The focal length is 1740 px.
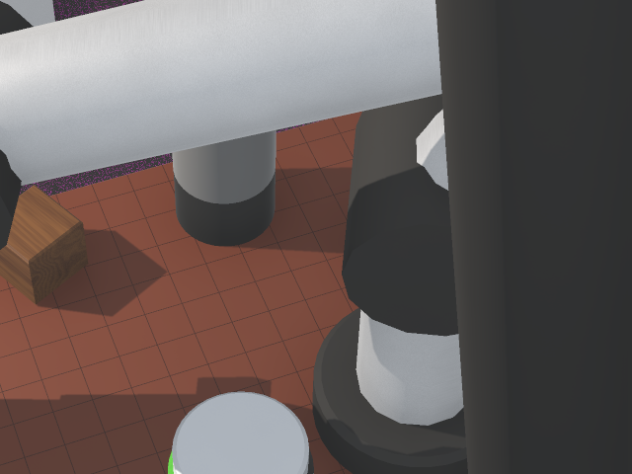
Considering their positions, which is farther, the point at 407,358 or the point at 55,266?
the point at 55,266

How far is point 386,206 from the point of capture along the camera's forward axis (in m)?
0.777

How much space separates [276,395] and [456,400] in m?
0.113

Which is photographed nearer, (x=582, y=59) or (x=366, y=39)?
(x=582, y=59)

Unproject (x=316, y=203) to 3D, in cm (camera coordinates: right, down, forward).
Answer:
(0.0, -2.0, 105.3)

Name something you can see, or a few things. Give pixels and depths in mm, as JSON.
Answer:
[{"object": "cube", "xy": [41, 246], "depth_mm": 975}]

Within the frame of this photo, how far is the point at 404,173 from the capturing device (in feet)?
2.578

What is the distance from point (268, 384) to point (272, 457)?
0.188 m

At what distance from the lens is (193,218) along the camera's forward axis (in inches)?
40.14

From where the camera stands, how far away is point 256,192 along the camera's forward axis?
1.001 m

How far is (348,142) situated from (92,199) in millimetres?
163

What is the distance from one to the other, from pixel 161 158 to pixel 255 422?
142.1 cm

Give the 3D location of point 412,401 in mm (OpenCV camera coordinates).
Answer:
(50, 85, 899)

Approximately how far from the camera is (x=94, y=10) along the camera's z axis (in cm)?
235.5

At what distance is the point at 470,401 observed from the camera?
563 mm

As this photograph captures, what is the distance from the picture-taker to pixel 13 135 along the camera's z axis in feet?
2.345

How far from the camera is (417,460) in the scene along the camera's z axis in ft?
2.967

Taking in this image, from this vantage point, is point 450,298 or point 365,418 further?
point 365,418
